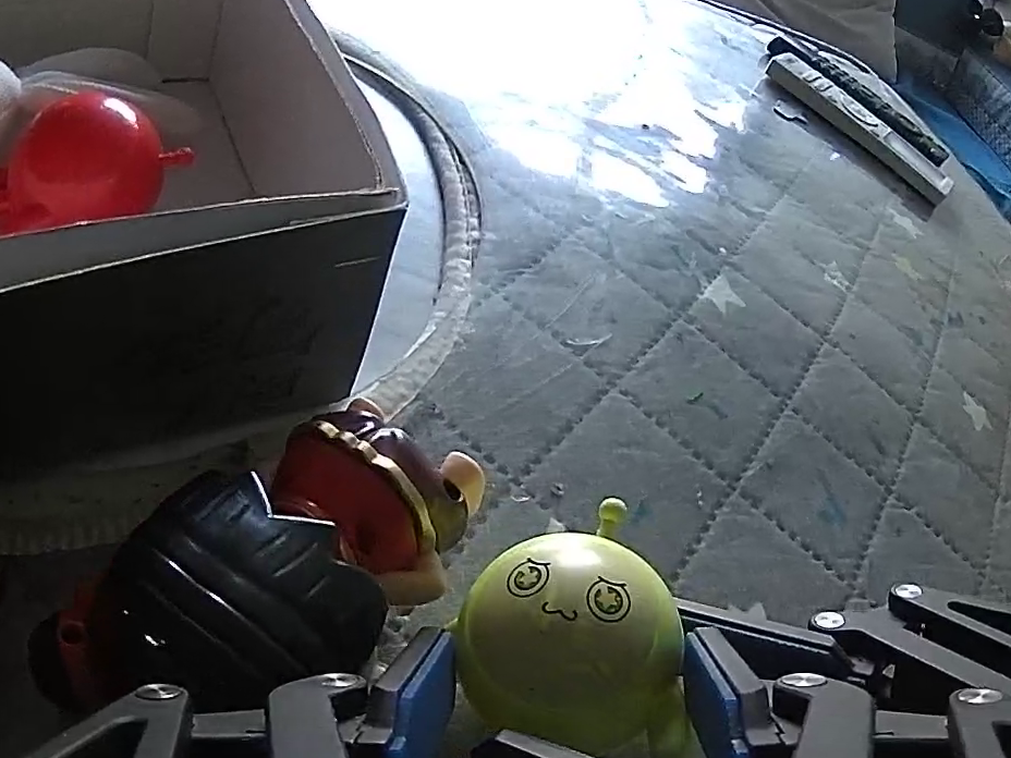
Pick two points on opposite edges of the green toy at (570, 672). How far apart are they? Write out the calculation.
True size ≈ 4.2 cm
Endpoints: (480, 717), (680, 619)
Apparent size = sqrt((680 - 480)^2 + (717 - 619)^2) = 223 px
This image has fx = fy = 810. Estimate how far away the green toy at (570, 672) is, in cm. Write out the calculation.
Depth = focal length * true size / apparent size = 810 * 4.2 / 223 = 15.3 cm
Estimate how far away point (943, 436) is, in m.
0.333
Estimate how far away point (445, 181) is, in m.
0.304
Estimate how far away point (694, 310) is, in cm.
31.2
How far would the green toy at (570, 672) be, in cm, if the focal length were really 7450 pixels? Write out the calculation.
Depth = focal length * true size / apparent size = 7450 * 4.2 / 223 = 140.3 cm
